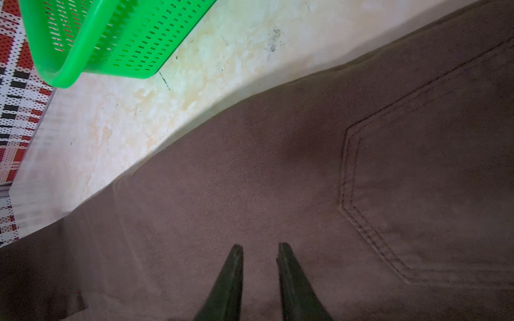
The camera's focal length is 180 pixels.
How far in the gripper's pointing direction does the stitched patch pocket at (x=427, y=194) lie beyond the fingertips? Approx. 1.1 inches.
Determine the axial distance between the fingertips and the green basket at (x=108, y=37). About 5.3 inches along the axis.
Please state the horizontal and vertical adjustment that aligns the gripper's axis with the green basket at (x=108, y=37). Move 5.6 inches left and 4.2 inches up.
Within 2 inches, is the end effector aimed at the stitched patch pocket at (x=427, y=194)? no
